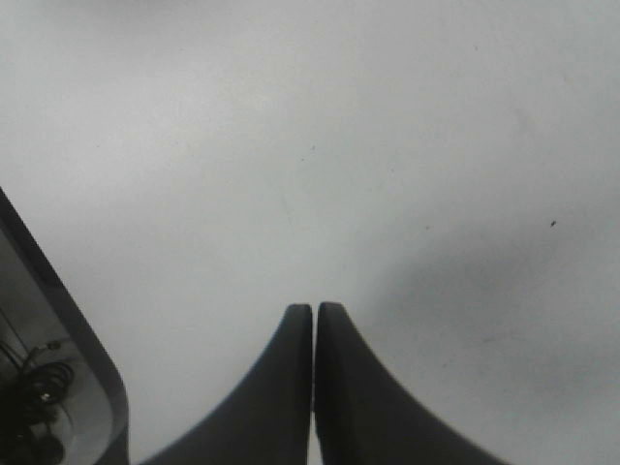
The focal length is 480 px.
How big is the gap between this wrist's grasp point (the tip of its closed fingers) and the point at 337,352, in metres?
0.03

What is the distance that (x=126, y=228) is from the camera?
0.764ft

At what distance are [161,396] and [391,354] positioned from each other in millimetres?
115

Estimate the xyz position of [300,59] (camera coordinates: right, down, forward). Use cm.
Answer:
(-0.4, -6.9, 21.7)

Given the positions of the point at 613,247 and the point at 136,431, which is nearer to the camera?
the point at 613,247

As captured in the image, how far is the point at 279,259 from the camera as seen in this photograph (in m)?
0.23

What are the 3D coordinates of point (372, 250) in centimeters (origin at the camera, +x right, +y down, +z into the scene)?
(2.9, 1.7, 22.4)

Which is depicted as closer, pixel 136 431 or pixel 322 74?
pixel 322 74

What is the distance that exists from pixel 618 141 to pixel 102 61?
0.23m

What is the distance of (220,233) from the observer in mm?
229

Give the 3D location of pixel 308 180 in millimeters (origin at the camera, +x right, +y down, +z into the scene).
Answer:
(-1, -15, 223)

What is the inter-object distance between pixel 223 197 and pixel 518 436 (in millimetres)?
178

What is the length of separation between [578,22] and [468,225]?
9.6 centimetres

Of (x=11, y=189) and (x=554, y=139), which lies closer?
(x=554, y=139)

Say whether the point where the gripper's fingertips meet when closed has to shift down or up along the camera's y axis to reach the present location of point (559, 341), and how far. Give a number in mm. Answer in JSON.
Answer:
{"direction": "down", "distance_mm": 27}

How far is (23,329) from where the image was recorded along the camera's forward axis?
243 mm

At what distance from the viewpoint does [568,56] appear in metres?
0.21

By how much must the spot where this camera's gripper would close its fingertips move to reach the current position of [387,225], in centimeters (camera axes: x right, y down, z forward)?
(3.5, -2.6, 10.2)

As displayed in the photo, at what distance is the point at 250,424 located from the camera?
0.07 metres

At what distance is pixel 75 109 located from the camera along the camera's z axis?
229 millimetres

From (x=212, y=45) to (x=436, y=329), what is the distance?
16.6 centimetres

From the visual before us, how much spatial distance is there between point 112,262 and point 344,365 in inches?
7.06

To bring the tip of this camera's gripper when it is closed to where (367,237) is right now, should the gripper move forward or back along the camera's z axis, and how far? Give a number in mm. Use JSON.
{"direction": "forward", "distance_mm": 103}

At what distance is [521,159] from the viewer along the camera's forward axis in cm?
21.5

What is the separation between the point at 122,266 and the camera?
0.23 meters
